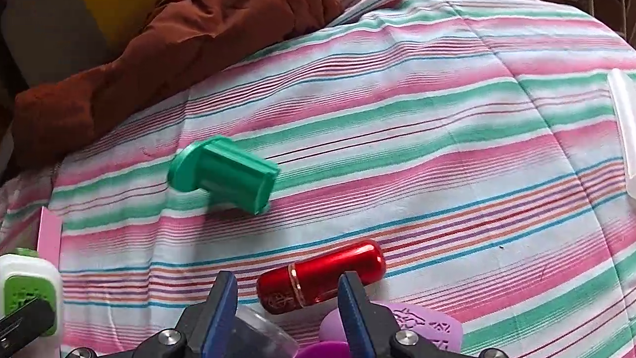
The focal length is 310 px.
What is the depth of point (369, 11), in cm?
32.5
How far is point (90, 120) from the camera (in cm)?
30.6
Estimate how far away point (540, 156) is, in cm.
17.0
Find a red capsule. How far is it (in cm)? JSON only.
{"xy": [319, 277], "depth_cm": 15.7}
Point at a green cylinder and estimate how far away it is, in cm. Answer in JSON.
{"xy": [223, 178], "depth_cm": 19.7}
